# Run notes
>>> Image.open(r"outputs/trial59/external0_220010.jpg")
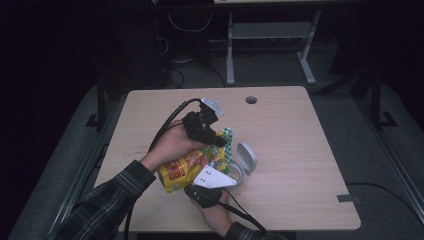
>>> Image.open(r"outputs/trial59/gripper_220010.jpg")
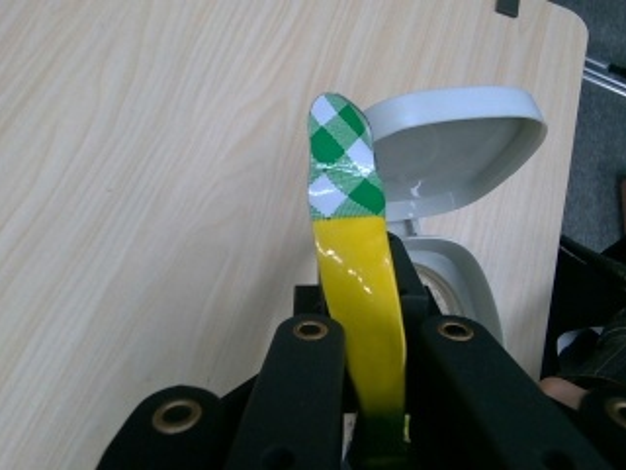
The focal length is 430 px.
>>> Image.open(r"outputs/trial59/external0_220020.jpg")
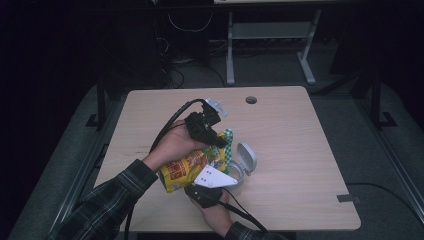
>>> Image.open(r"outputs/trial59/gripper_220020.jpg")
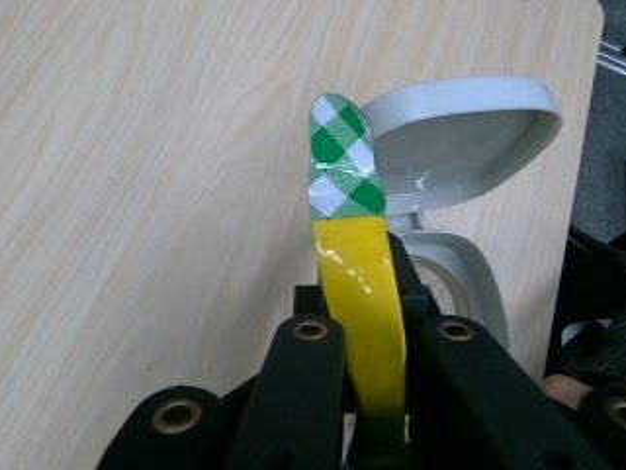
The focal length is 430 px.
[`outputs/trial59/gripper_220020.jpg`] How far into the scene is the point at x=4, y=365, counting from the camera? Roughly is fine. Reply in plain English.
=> From where the picture was taken, the point at x=4, y=365 is about 246mm away.
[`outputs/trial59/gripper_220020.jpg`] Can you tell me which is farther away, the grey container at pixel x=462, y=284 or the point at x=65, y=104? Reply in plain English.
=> From the camera's viewpoint, the farther of the grey container at pixel x=462, y=284 and the point at x=65, y=104 is the point at x=65, y=104.
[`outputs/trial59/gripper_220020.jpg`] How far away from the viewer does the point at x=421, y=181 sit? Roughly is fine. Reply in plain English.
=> Relative to the camera, the point at x=421, y=181 sits at a depth of 178mm.
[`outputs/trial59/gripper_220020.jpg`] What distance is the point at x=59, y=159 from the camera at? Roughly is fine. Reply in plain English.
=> From where the picture was taken, the point at x=59, y=159 is about 283mm away.
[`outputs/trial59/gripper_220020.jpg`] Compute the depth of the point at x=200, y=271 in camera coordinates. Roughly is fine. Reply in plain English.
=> The distance between the lens and the point at x=200, y=271 is 274mm.
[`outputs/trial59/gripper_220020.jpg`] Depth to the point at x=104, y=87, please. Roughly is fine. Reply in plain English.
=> In camera coordinates, the point at x=104, y=87 has a depth of 300mm.
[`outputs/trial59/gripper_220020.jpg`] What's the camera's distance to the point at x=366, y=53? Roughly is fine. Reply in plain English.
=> The photo places the point at x=366, y=53 at a depth of 336mm.
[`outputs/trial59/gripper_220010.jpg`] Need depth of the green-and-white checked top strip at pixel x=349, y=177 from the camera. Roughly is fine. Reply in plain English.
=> From the lens, the green-and-white checked top strip at pixel x=349, y=177 is about 90mm away.
